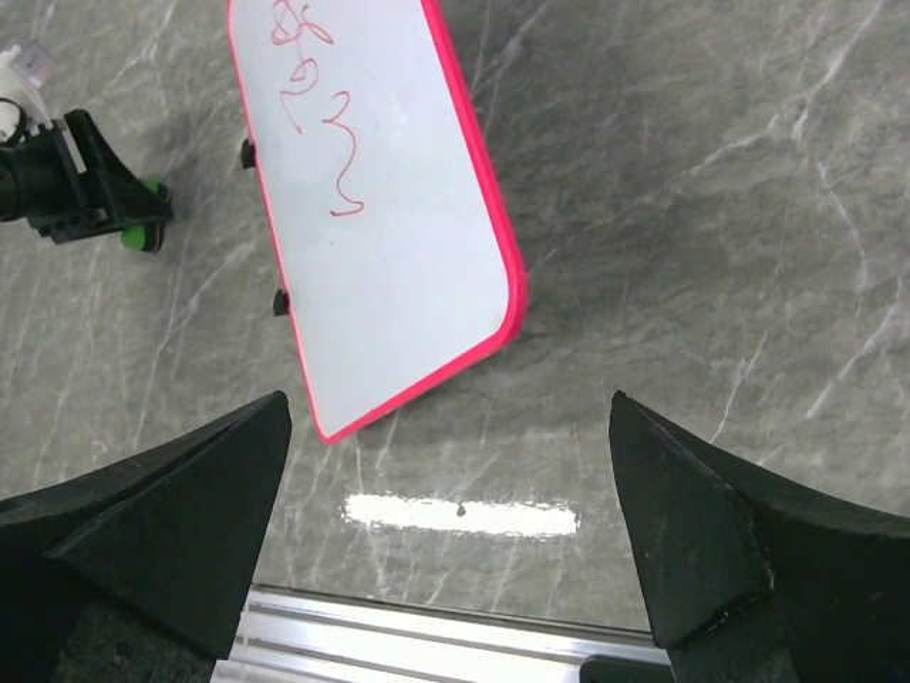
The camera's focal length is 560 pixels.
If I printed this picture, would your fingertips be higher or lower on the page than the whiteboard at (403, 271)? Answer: lower
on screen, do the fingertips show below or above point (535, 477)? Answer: above
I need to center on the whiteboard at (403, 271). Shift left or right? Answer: left
